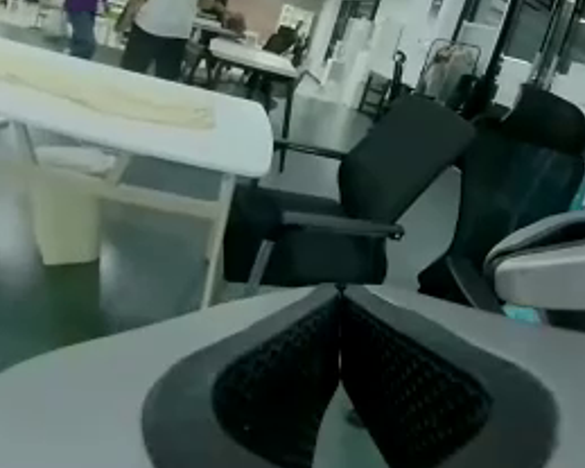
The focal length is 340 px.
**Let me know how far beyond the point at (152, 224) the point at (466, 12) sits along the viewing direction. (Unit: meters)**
Just about 2.06 m.

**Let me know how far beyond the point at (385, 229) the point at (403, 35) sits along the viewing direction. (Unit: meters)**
Just about 3.89 m.

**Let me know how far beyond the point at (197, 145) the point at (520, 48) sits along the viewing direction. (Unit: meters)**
Just about 2.18 m.

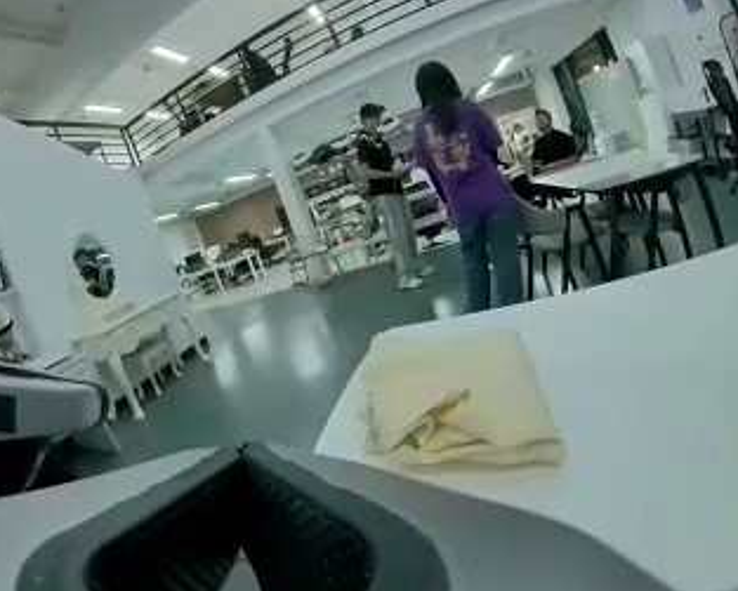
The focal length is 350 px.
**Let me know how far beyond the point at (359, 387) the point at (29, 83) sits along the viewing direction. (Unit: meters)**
Just about 3.82 m.

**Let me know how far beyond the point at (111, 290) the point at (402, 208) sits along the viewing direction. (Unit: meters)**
Just about 1.00 m.

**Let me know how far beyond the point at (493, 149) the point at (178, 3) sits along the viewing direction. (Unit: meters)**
Just about 2.35 m.

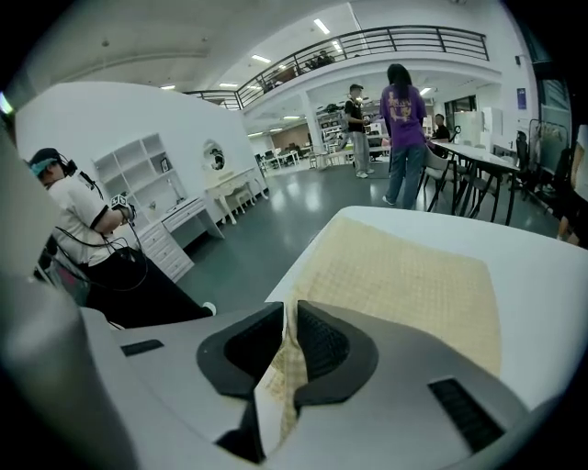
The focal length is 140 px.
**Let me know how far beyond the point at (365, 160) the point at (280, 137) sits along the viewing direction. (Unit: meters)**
Just about 3.00 m.

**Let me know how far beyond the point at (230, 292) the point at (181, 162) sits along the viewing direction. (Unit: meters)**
Just about 0.55 m.

